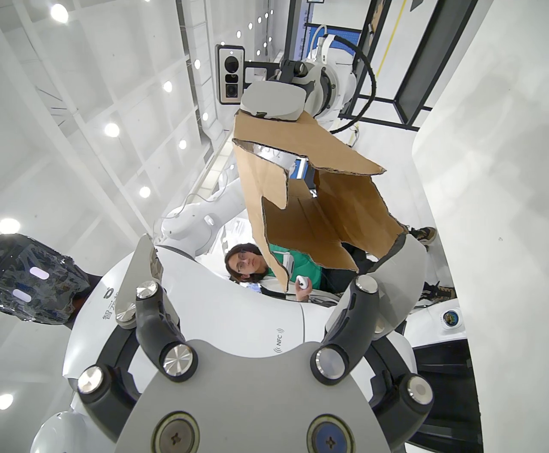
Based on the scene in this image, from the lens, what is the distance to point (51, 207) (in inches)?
104.10

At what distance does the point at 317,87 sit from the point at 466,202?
0.284 m

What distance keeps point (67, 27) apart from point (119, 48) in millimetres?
712

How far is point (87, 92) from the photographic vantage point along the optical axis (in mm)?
2691

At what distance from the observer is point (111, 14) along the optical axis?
2598 millimetres

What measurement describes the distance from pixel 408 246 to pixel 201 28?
18.759ft

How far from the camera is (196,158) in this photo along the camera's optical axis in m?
5.053

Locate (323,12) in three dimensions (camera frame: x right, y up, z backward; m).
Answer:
(1.082, 3.375, -2.934)

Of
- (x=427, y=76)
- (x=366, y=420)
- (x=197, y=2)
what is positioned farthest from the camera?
(x=197, y=2)

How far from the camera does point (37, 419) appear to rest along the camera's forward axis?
9.414ft

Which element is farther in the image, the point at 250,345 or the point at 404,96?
the point at 404,96

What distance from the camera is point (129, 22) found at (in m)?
2.851

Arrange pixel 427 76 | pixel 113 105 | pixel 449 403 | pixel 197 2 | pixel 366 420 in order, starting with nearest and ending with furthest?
pixel 366 420, pixel 449 403, pixel 427 76, pixel 113 105, pixel 197 2

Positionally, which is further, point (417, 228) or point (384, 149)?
point (384, 149)

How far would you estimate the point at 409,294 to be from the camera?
2.85 inches

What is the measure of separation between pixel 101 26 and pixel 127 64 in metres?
0.554

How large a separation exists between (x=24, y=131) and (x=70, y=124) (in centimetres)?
57.3

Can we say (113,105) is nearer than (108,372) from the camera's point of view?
No

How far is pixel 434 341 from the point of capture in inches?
25.34

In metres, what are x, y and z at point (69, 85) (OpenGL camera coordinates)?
(-2.358, 1.809, -2.478)

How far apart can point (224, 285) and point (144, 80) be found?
4.342m

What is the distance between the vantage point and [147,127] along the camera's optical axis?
373.4 cm

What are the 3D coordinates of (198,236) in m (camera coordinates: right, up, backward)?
(-0.156, -0.030, -0.553)
